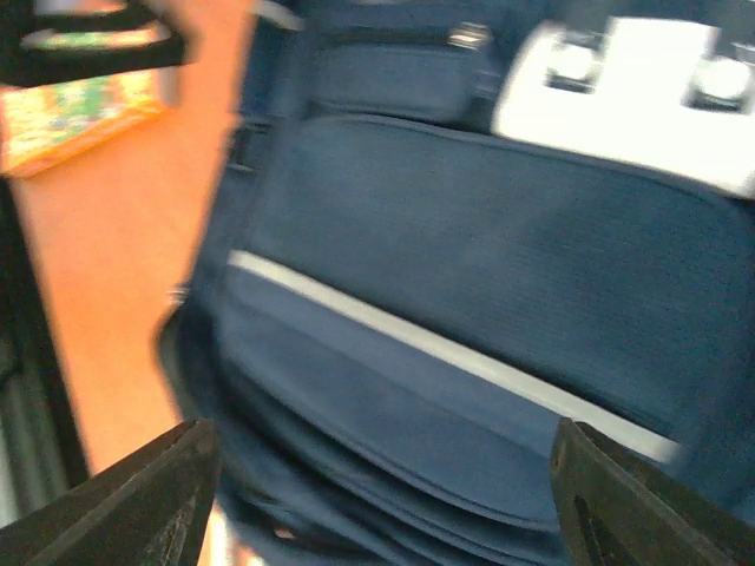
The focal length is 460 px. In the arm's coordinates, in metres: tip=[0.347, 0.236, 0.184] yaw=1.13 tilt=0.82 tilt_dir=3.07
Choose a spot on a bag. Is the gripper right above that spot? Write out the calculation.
Bag: at (422, 285)
Where the gripper would land: (486, 436)
Offset right in the picture: about -0.025 m
Offset up in the picture: about 0.069 m
Picture right, in the arm's axes = (cos(yaw), sin(yaw)) = (cos(1.13), sin(1.13)) = (0.427, 0.904)
Picture up, in the arm's axes = (-sin(yaw), cos(yaw)) = (-0.904, 0.427)
Move = offset right * picture right + offset up * picture up = -0.025 * (0.427, 0.904) + 0.069 * (-0.904, 0.427) = (-0.073, 0.007) m
New position = tip + move = (0.347, 0.236) + (-0.073, 0.007) = (0.274, 0.243) m
Distance to move = sqrt((-0.073)^2 + 0.007^2) = 0.073 m
Lined up (within 0.02 m)? 0.073 >= 0.02, so no
